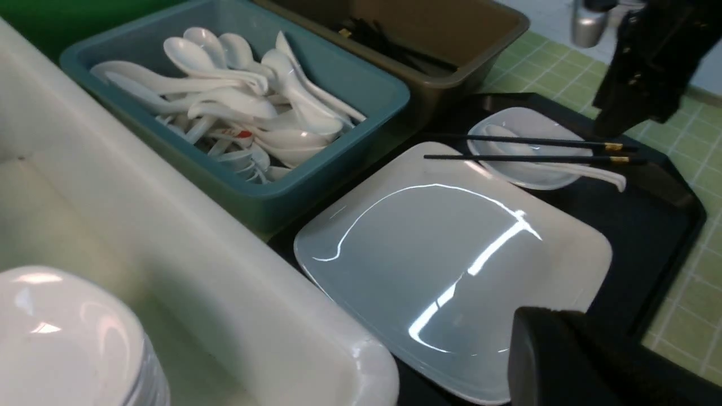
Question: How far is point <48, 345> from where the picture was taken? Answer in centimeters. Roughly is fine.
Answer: 30

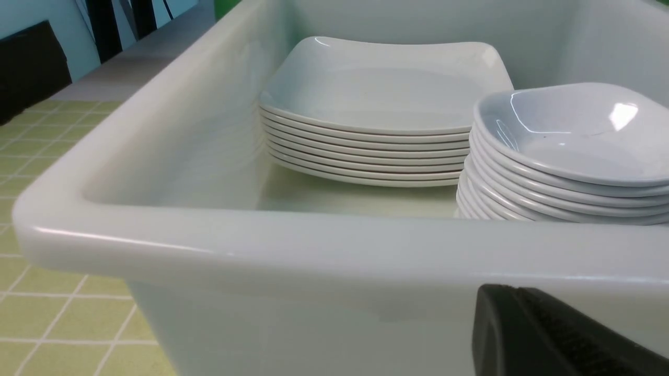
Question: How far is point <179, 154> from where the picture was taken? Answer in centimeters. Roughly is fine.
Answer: 28

